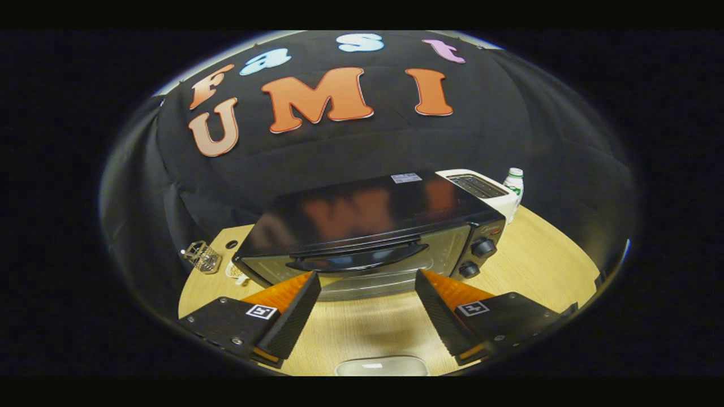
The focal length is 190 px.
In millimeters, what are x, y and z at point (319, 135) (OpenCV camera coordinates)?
(-190, -356, 683)

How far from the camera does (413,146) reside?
743mm

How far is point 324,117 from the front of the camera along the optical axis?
64.1 cm

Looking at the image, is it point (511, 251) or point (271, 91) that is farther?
point (271, 91)

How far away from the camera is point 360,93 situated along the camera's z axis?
58.9 centimetres

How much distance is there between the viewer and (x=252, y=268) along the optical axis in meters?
0.22

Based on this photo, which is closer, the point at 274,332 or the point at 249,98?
the point at 274,332

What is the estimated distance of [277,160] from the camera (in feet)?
2.38

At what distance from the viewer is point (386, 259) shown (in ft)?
0.64

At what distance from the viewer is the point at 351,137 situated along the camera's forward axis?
2.303 ft

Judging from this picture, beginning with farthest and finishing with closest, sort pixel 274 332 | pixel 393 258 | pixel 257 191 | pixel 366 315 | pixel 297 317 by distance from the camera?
1. pixel 257 191
2. pixel 366 315
3. pixel 393 258
4. pixel 297 317
5. pixel 274 332

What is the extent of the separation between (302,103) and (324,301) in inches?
30.65

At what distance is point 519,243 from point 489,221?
33.1cm

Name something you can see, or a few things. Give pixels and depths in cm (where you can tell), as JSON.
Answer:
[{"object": "curved door handle", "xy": [357, 259], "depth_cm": 20.1}, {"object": "toaster oven", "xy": [373, 232], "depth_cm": 22.8}, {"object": "bench", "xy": [543, 260]}]

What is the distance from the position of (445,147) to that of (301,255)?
31.86 inches

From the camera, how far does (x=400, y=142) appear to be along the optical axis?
730mm

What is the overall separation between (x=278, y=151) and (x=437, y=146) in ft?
2.32

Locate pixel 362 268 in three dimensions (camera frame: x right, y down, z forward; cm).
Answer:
(-0.4, 7.1, 19.1)
